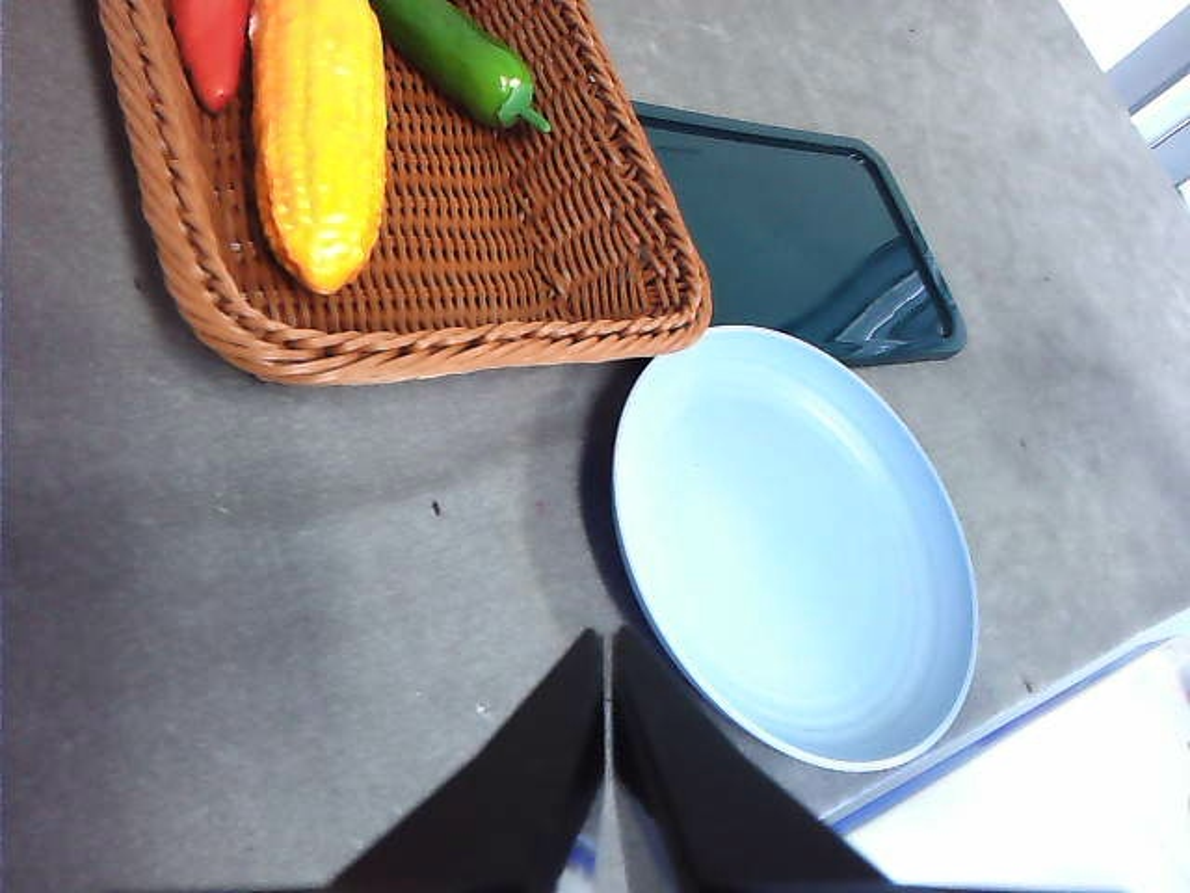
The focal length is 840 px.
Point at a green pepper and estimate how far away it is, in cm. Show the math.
Position in the image: (460, 58)
Opposite edges: (440, 89), (487, 34)
Apparent size = √((487 - 440)² + (89 - 34)²) = 72 px
Actual size ≈ 3.1 cm
Distance = focal length × actual size / apparent size = 840 × 3.1 / 72 = 36.2 cm
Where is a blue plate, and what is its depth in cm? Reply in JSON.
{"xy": [802, 540], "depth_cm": 40.0}
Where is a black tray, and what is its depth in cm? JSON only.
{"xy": [802, 233], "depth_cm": 50.6}
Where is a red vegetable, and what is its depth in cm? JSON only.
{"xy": [212, 41], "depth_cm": 30.5}
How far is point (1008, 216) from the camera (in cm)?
67.0
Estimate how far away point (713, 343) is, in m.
0.401
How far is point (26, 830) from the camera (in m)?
0.217
